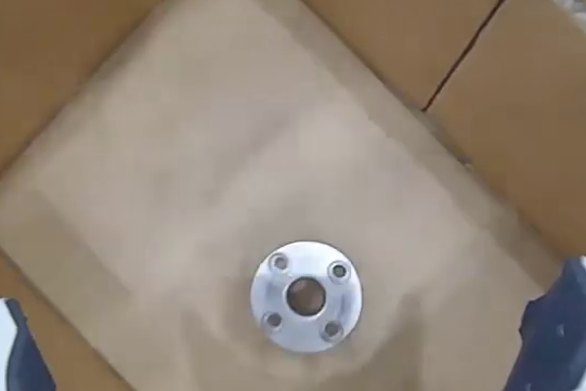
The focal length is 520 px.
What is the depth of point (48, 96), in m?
0.267
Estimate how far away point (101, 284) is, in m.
0.289
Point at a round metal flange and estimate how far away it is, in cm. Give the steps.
Position in the image: (303, 291)
Endpoints: (250, 297), (361, 297)
Size in the image = 361 - 250 = 111 px
Physical size ≈ 5.7 cm
Depth = focal length * physical size / size in the image = 520 * 5.7 / 111 = 26.7 cm
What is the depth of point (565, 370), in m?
0.081
